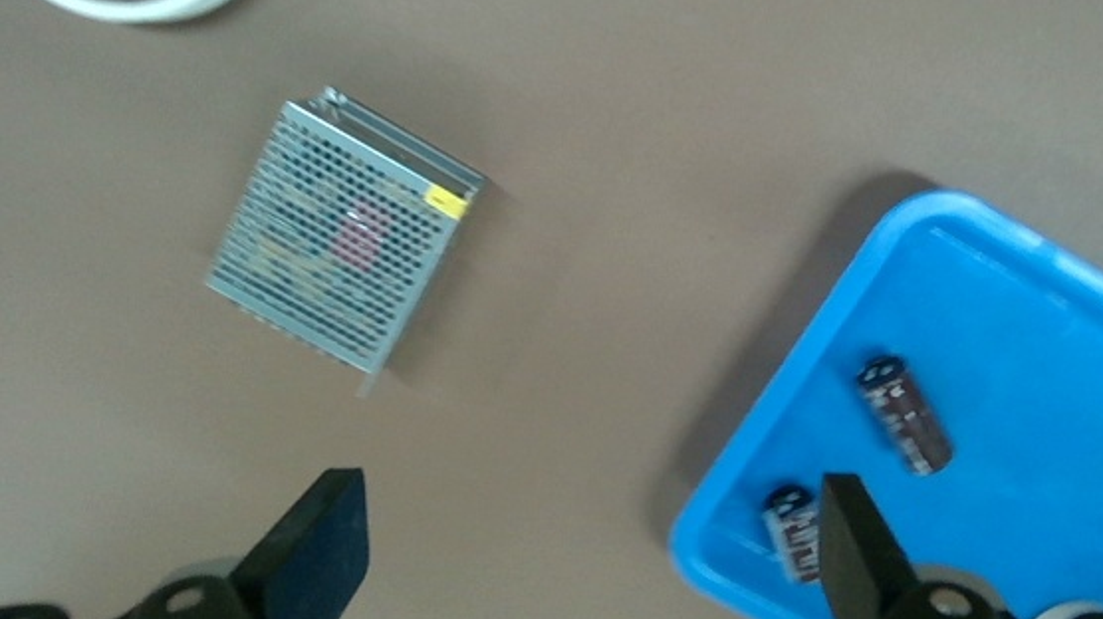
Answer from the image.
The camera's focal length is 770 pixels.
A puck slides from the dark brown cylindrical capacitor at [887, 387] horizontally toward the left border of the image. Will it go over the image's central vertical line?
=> yes
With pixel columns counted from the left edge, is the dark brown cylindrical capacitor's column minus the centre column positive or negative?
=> positive
